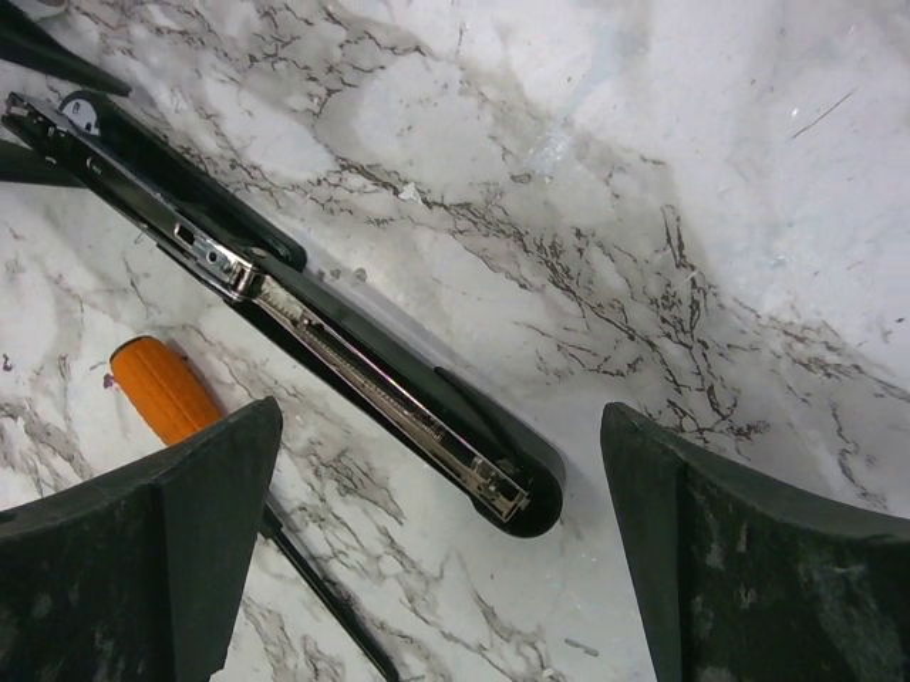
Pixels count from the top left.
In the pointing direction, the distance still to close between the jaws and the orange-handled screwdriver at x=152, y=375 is 6.3 centimetres.
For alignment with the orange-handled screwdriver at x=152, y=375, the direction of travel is left.
